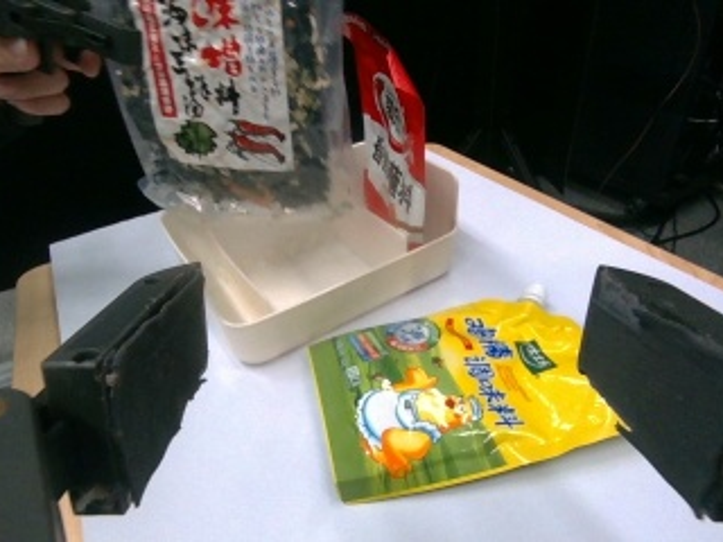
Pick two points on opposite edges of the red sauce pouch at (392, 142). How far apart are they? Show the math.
Actual size ≈ 14.4 cm
Opposite edges: (380, 37), (403, 226)
Size in pixels = √((403 - 380)² + (226 - 37)²) = 190 px
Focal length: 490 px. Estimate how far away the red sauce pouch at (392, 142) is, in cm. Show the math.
Distance from the camera = focal length · actual size / size in pixels = 490 · 14.4 / 190 = 37.1 cm
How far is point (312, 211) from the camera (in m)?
0.358
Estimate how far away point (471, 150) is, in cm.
164.8
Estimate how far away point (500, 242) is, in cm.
49.2
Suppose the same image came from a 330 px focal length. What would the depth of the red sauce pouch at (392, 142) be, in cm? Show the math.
Distance from the camera = focal length · actual size / size in pixels = 330 · 14.4 / 190 = 25.0 cm
